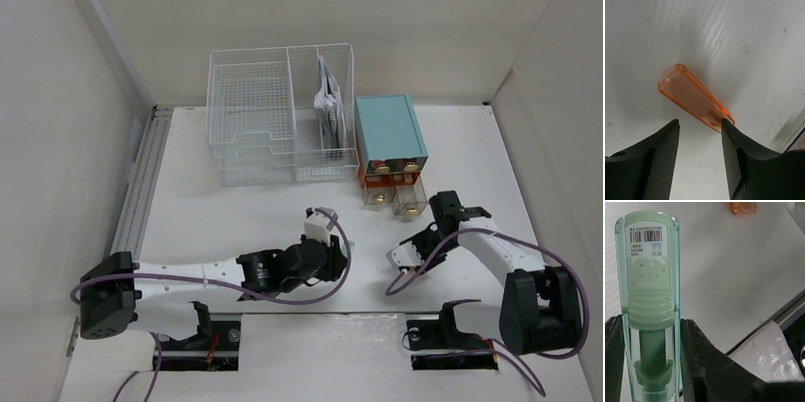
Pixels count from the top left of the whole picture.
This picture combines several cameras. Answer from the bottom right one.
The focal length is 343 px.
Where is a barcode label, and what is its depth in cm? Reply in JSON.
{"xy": [646, 240], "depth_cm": 13.6}
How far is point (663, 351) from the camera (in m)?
0.144
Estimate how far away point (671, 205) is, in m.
0.300
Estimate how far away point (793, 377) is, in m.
0.338
